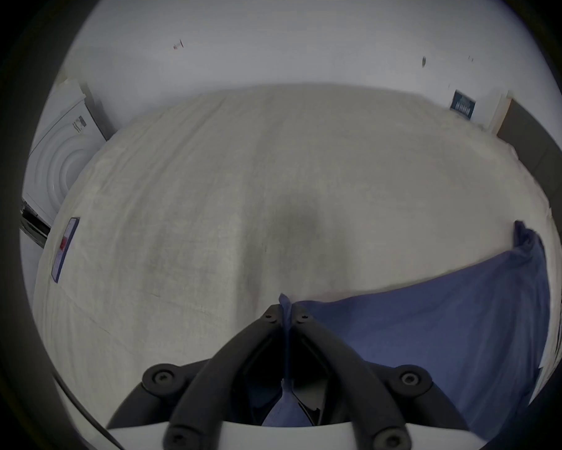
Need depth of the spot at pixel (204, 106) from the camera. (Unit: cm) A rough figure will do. 42 centimetres.
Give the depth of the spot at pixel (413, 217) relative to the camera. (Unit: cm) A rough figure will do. 16 centimetres.
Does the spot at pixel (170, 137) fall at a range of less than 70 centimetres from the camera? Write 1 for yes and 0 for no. 1
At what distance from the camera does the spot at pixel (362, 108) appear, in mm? 319 millimetres.
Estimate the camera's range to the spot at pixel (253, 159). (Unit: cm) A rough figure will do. 23 centimetres.
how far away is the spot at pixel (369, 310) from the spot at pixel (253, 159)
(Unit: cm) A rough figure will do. 22 centimetres.
